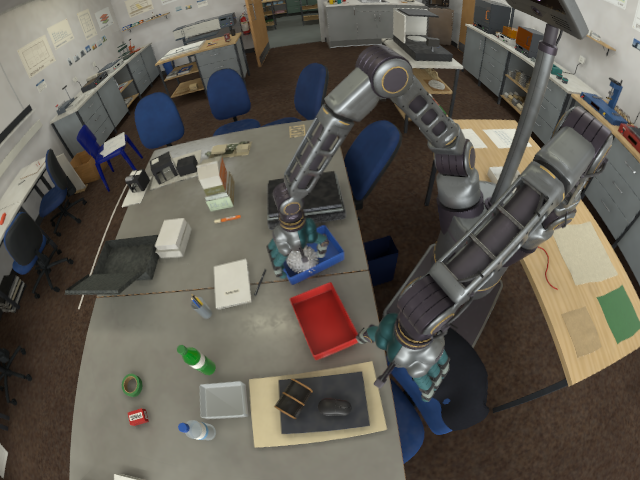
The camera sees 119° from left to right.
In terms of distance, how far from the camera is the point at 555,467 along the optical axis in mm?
1088

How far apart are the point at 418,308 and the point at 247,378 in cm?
85.2

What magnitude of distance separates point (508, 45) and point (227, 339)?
4.43 meters

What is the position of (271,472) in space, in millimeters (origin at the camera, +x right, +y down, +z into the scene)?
(-165, 792, 829)

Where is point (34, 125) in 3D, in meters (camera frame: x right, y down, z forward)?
(-3.880, -1.556, 2.674)

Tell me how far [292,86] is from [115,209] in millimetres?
2939

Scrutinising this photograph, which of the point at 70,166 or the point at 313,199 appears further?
the point at 70,166

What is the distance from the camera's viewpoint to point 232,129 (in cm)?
264.0

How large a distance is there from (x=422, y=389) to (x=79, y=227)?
3.67 meters

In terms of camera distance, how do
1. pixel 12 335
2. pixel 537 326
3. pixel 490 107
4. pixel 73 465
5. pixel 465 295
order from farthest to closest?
pixel 490 107 > pixel 12 335 > pixel 537 326 > pixel 73 465 > pixel 465 295

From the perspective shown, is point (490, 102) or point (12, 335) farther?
point (490, 102)

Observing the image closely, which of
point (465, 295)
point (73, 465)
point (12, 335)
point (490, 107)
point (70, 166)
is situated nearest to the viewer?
point (465, 295)

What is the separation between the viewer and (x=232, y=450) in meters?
0.88

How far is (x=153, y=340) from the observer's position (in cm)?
116.5

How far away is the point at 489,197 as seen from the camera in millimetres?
1077

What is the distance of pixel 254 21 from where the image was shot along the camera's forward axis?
4.28m

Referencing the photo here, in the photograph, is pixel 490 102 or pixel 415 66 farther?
pixel 490 102

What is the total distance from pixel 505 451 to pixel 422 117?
5.935 feet

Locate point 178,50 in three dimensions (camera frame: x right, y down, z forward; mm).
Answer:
(-2204, -2952, 3799)

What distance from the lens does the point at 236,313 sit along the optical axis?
1226 millimetres

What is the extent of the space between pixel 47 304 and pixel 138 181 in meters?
1.85

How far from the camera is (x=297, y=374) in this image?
104.0 cm

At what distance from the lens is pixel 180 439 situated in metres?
0.90
